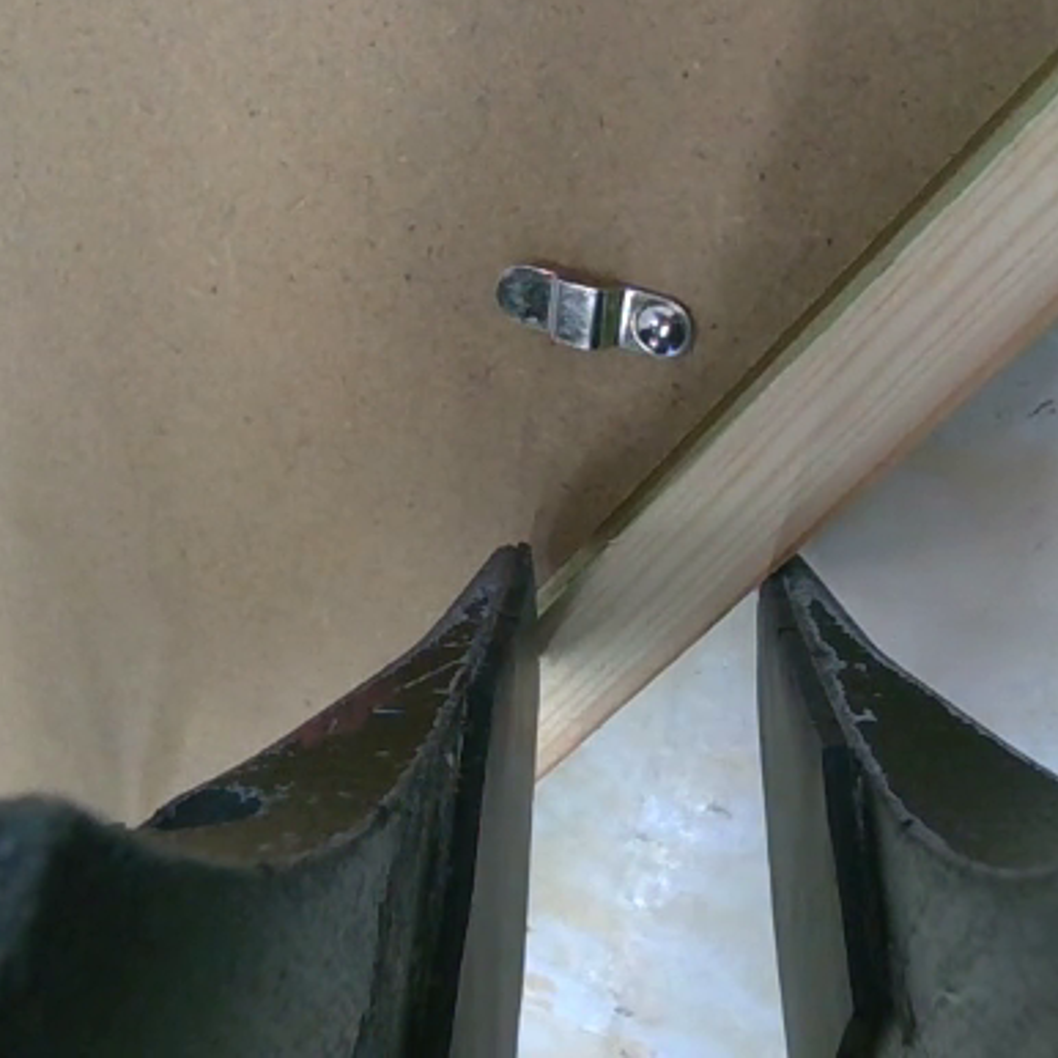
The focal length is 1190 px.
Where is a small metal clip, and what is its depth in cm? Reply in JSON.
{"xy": [590, 316], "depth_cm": 13.7}
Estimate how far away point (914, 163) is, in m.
0.12
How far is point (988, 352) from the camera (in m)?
0.12
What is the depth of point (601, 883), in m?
0.19
